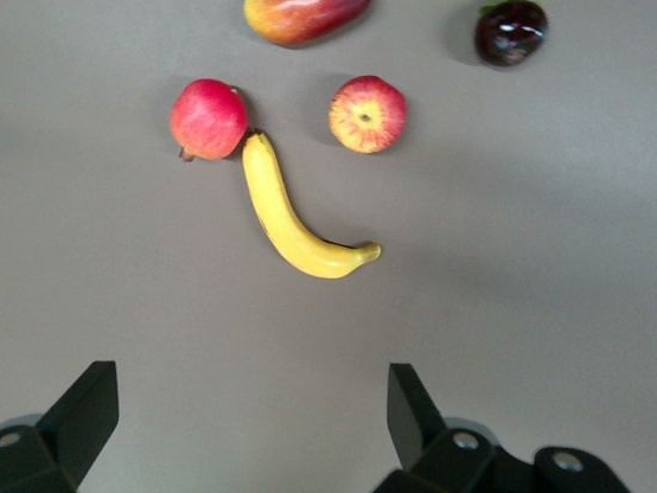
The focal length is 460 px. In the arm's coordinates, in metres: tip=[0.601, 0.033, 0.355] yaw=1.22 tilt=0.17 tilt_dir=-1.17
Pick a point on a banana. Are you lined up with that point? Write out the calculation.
Banana: pixel (320, 258)
Going straight down, the gripper lands at: (311, 204)
Error right in the image ≈ 0.011 m
Error up in the image ≈ -0.054 m
Image right, in the arm's axes = (cos(yaw), sin(yaw)) = (cos(1.22), sin(1.22)) = (0.344, 0.939)
Image up, in the arm's axes = (-sin(yaw), cos(yaw)) = (-0.939, 0.344)
Move = error right * image right + error up * image up = 0.011 * (0.344, 0.939) + (-0.054) * (-0.939, 0.344) = (0.054, -0.008) m
New position = tip + move = (0.601, 0.033) + (0.054, -0.008) = (0.655, 0.025) m
Distance to move = sqrt(0.054^2 + (-0.008)^2) = 0.055 m
Lined up (within 0.02 m)? 0.055 >= 0.02, so no
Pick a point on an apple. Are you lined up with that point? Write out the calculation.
Apple: pixel (368, 108)
Going straight down, the gripper lands at: (311, 204)
Error right in the image ≈ 0.056 m
Error up in the image ≈ 0.103 m
Image right, in the arm's axes = (cos(yaw), sin(yaw)) = (cos(1.22), sin(1.22)) = (0.344, 0.939)
Image up, in the arm's axes = (-sin(yaw), cos(yaw)) = (-0.939, 0.344)
Move = error right * image right + error up * image up = 0.056 * (0.344, 0.939) + 0.103 * (-0.939, 0.344) = (-0.077, 0.088) m
New position = tip + move = (0.601, 0.033) + (-0.077, 0.088) = (0.524, 0.121) m
Distance to move = sqrt((-0.077)^2 + 0.088^2) = 0.117 m
Lined up (within 0.02 m)? 0.117 >= 0.02, so no
